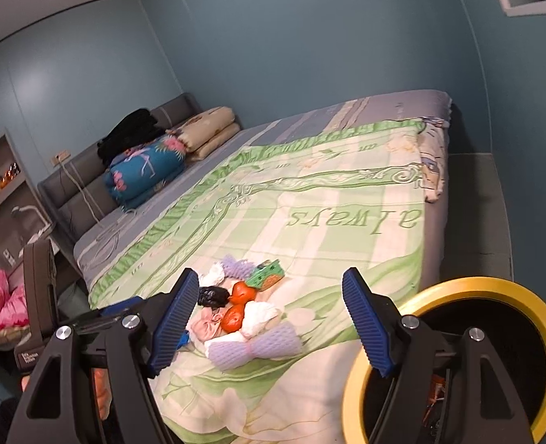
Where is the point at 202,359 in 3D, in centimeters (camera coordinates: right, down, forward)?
(-13.0, 25.8, 40.5)

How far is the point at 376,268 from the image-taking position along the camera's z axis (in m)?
0.421

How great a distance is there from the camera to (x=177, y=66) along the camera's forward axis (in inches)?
87.29

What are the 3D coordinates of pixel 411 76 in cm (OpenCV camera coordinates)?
(86.7, -88.1, 118.9)

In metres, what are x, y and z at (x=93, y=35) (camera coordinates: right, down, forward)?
(-1.858, -1.866, 1.517)

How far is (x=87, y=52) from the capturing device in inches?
60.19

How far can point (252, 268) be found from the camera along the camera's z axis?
1.783 feet

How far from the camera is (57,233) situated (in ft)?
4.621

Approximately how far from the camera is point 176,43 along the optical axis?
1.991 m

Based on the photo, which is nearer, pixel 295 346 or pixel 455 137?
pixel 295 346

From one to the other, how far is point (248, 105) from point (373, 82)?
1.154m

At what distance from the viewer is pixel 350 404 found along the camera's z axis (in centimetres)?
20.2

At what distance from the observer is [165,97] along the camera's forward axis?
229.9cm

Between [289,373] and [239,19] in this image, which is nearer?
[289,373]

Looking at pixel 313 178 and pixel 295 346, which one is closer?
pixel 295 346

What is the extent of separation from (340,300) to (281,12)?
6.084ft

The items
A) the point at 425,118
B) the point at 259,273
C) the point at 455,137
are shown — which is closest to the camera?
the point at 259,273

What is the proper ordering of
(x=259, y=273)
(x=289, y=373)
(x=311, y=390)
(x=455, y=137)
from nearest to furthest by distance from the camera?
1. (x=311, y=390)
2. (x=289, y=373)
3. (x=259, y=273)
4. (x=455, y=137)

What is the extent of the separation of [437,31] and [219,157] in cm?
170.1

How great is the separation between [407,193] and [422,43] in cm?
121.1

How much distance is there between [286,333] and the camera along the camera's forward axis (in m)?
0.347

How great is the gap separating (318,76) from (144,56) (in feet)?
6.369

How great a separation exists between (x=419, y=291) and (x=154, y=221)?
1203mm
